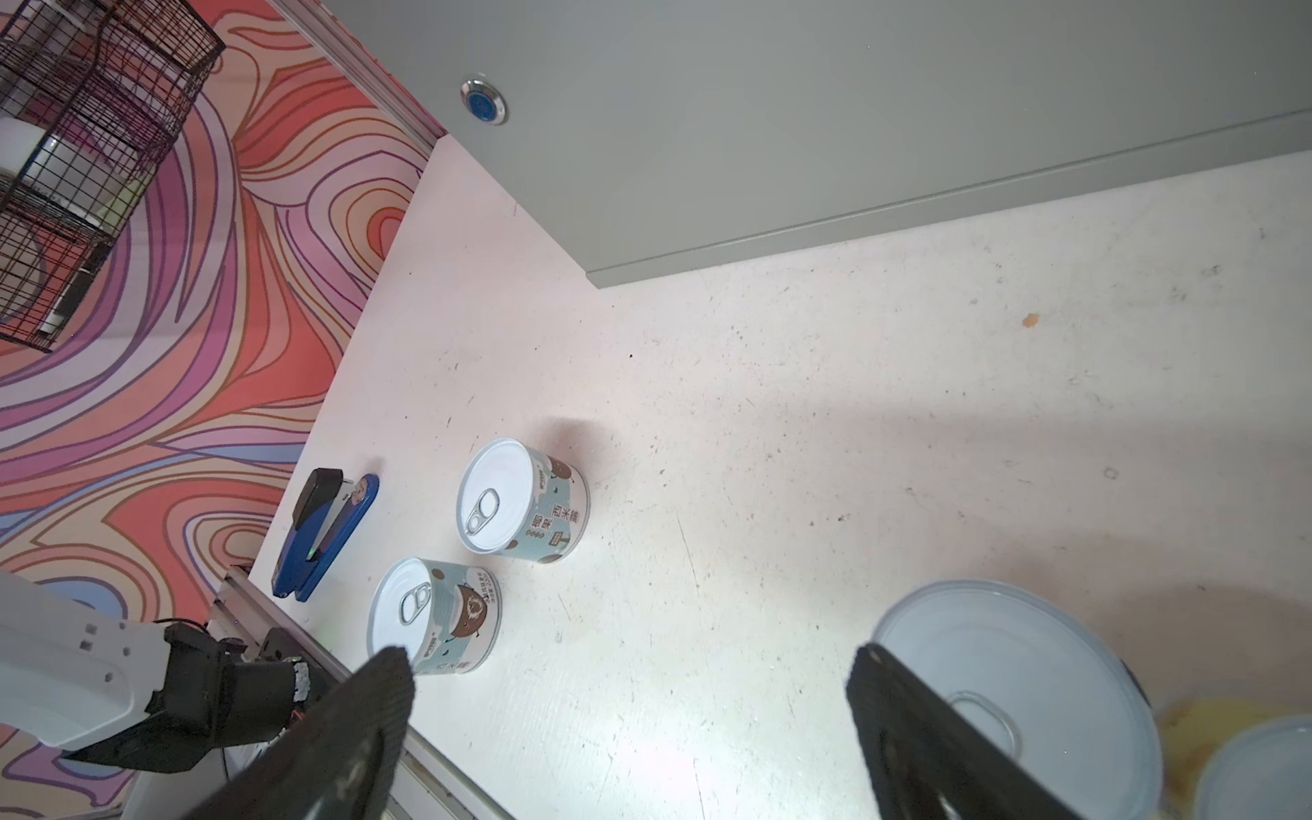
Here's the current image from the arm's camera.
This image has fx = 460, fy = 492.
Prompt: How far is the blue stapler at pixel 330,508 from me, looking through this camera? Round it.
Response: 49 centimeters.

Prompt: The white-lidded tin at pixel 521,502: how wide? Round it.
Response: 9 centimeters.

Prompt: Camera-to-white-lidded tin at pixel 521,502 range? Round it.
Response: 30 centimeters.

